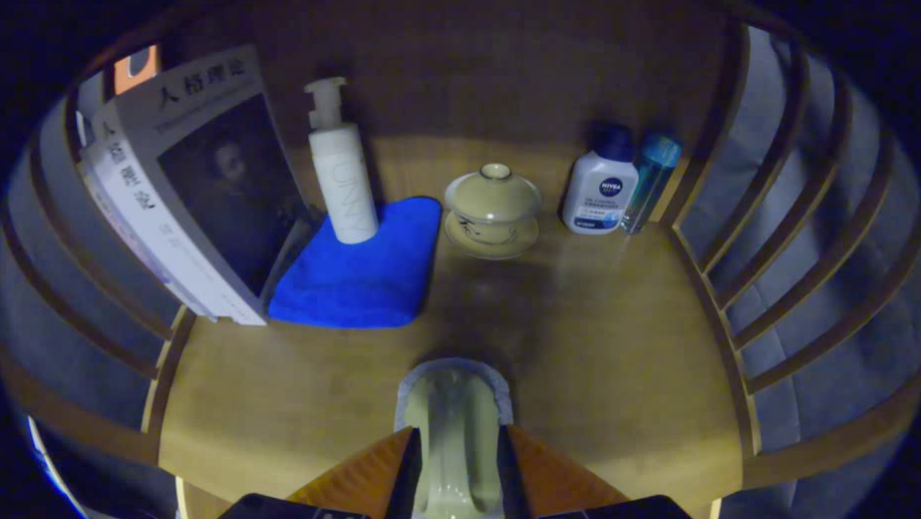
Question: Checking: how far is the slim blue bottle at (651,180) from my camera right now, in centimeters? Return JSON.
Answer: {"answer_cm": 25.0}

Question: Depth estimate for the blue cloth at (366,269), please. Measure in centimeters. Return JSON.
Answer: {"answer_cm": 25.3}

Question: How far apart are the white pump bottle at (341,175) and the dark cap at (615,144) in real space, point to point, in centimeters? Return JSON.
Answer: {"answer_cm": 22.9}

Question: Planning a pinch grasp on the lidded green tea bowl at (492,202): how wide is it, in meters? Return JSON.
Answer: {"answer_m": 0.076}

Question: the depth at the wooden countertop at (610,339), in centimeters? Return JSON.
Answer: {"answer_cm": 23.5}

